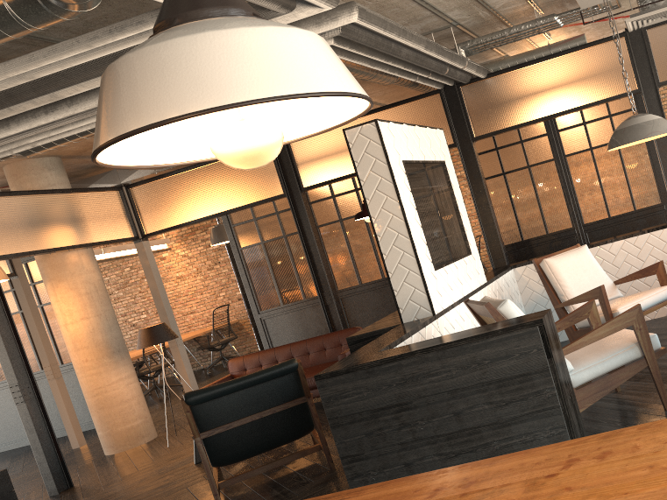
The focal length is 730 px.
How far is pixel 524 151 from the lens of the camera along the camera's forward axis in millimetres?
8340

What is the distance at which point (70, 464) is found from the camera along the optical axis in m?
8.96

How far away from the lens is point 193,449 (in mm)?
7472

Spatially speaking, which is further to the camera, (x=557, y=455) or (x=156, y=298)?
(x=156, y=298)

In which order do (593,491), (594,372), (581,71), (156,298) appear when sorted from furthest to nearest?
(156,298) > (581,71) > (594,372) > (593,491)

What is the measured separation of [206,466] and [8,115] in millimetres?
2438

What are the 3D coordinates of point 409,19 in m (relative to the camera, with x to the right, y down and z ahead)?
(0.62, -1.94, 6.31)

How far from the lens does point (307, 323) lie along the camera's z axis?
9.82 metres

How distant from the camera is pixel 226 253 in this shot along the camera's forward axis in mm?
14616

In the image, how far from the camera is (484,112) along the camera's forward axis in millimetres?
7464

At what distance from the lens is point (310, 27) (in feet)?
15.6

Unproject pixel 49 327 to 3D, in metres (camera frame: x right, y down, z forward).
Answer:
(-3.53, 1.04, 11.41)

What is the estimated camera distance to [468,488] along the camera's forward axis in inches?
62.8

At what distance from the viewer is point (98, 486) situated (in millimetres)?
7257

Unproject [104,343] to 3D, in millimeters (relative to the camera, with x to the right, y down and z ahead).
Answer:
(-2213, 976, 8718)

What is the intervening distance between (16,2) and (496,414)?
9.38 feet

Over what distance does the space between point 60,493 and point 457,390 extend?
5160 millimetres

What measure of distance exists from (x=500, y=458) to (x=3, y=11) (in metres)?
3.30

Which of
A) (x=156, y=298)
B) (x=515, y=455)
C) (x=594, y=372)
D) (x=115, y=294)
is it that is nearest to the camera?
(x=515, y=455)

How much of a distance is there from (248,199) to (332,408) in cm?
520

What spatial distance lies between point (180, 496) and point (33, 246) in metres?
3.30

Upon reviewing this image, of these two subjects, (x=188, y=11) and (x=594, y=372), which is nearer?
(x=188, y=11)

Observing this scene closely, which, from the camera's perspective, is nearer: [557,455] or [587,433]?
[557,455]
